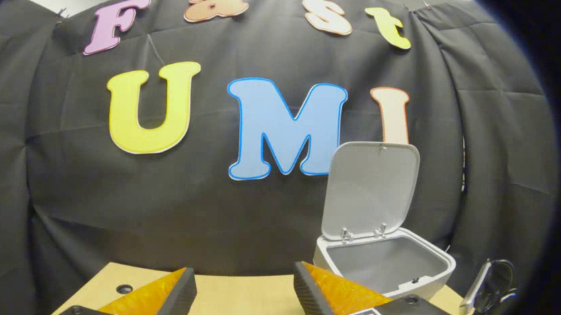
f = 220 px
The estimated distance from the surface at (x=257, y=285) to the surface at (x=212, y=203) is 33.4 cm.
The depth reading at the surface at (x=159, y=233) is 53.3 cm.
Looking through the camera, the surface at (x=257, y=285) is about 55.9 cm away.
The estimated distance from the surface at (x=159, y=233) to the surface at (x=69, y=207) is 38.1 cm.
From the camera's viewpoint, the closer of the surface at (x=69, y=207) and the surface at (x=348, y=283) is the surface at (x=348, y=283).
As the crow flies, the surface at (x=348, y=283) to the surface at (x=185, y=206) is 55.3 cm.
